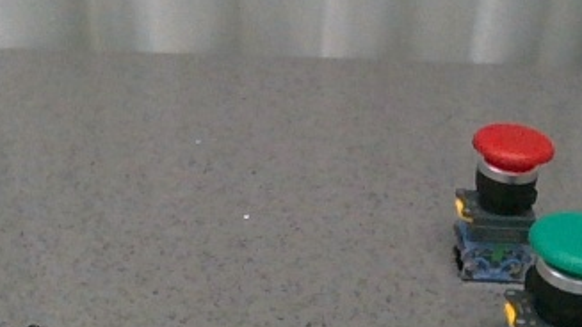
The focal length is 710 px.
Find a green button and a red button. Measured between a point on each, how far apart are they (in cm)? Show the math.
Green button: at (581, 244), depth ≈ 26.3 cm
Red button: at (509, 146), depth ≈ 33.5 cm
Gap in the image plane ≈ 4.1 cm
Depth gap = 33.5 - 26.3 = 7.2 cm
Total distance = sqrt(gap in the image plane^2 + depth gap^2) = sqrt(4.1^2 + 7.2^2) = 8.3 cm
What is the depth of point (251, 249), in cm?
39.1
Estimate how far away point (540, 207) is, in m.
0.436
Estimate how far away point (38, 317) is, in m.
0.339
